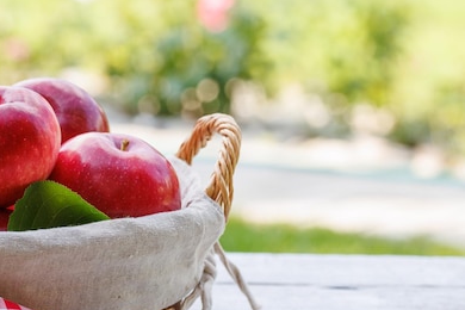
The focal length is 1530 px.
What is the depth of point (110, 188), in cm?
92.5
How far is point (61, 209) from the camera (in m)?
0.894
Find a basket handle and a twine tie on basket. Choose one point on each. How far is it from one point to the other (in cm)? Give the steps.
Basket handle: at (225, 154), depth ~ 94.9 cm
Twine tie on basket: at (206, 303), depth ~ 95.4 cm
Difference across the image ~ 9.4 cm
Depth difference = 95.4 - 94.9 = 0.5 cm
Straight-line distance = sqrt(difference across the image**2 + depth difference**2) = sqrt(9.4**2 + 0.5**2) = 9.4 cm
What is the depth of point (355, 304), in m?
1.063
